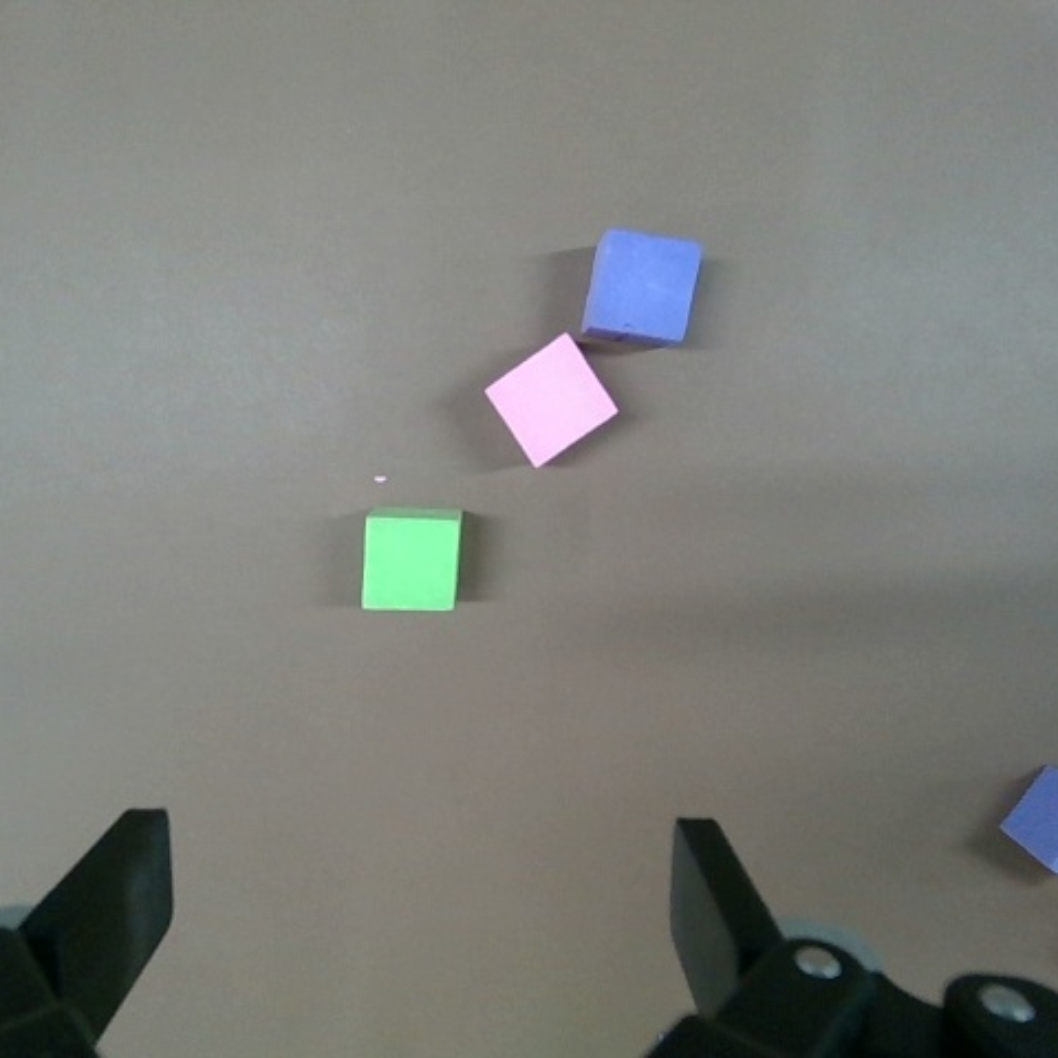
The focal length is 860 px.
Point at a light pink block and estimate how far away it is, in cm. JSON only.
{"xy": [549, 402], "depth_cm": 53.0}
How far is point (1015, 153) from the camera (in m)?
0.56
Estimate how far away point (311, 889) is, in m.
0.65
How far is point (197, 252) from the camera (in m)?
0.58
